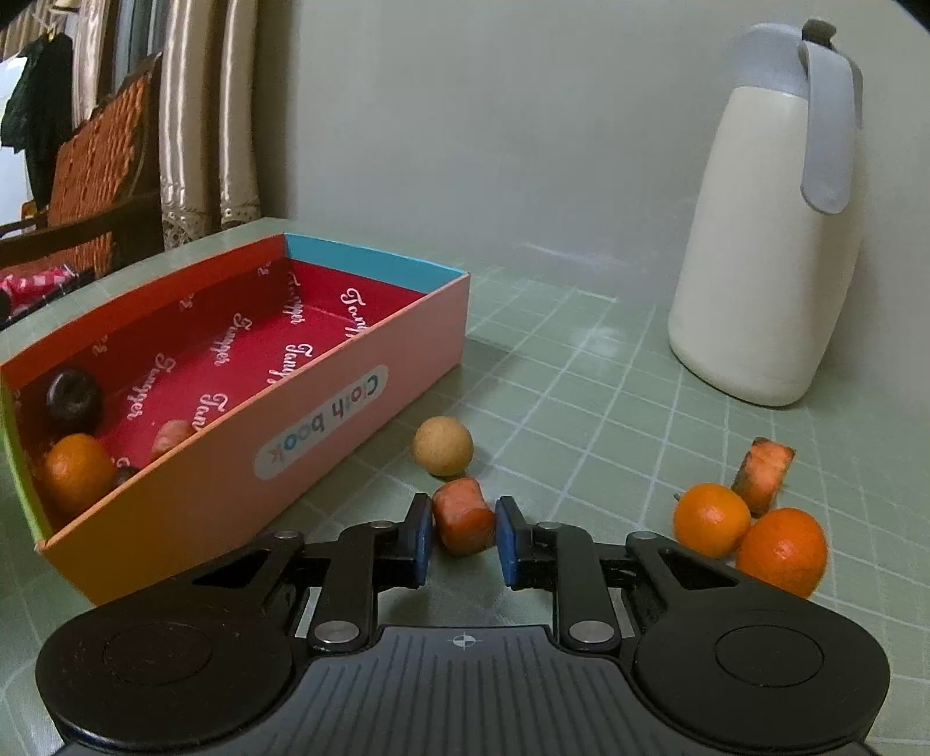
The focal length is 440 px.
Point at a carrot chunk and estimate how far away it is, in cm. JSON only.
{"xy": [463, 517], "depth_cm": 13.1}
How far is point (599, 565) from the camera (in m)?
0.076
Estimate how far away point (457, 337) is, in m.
0.253
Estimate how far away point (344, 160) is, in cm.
53.3
